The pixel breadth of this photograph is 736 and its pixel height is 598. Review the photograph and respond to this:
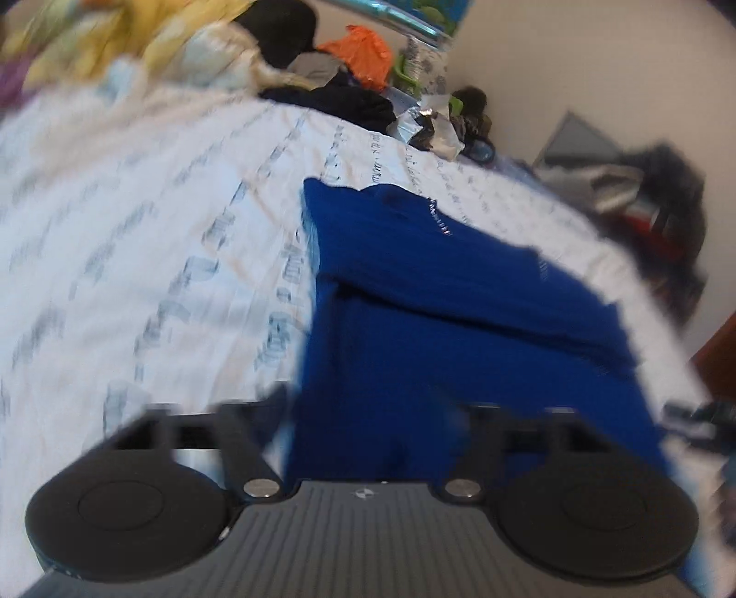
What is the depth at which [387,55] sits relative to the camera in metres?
1.225

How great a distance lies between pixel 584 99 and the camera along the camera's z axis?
1749 mm

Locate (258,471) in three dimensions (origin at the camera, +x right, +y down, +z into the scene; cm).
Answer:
(-2.2, 3.5, 6.5)

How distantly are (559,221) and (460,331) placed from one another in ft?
2.095

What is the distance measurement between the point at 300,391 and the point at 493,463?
11.8 centimetres

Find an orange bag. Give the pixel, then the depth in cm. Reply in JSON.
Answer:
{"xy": [358, 51], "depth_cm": 115.9}

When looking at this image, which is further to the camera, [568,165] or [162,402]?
[568,165]

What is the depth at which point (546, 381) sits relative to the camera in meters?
0.257

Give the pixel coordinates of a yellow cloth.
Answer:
(115,36)

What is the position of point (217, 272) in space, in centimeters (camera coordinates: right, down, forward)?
(-9.7, -2.4, 21.4)

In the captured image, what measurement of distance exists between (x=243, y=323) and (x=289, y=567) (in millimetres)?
168

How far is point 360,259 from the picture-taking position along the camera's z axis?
0.856 feet

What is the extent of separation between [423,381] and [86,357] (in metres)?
0.197

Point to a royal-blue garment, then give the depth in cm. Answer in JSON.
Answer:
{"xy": [437, 300], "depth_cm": 27.2}

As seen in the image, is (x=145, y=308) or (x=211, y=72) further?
(x=211, y=72)

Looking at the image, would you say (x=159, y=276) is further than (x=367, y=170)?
No

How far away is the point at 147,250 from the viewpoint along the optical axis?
0.200m

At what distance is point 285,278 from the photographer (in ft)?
0.768

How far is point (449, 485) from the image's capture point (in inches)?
2.42

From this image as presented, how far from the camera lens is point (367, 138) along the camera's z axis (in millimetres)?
558
